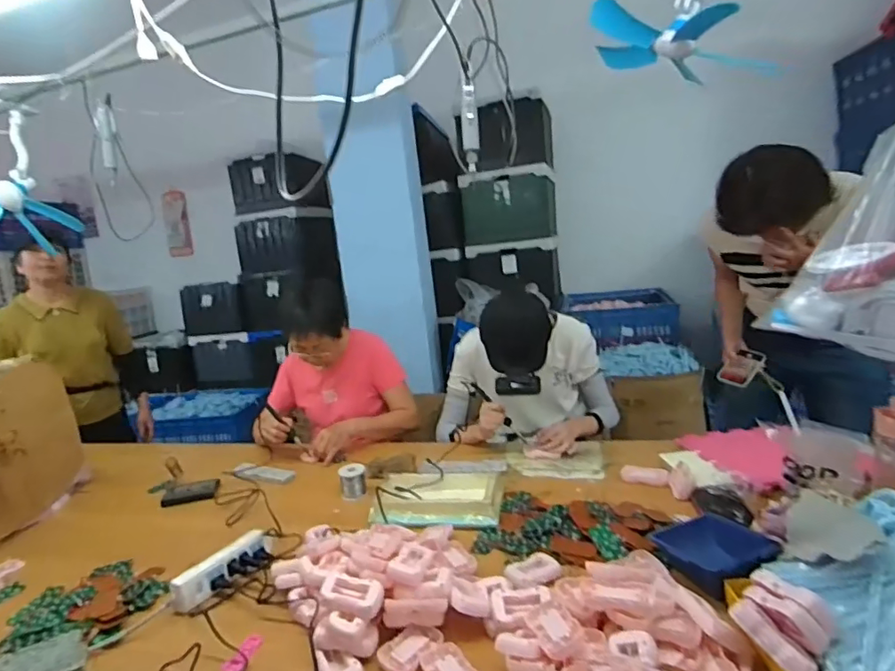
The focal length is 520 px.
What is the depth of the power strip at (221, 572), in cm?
91.4
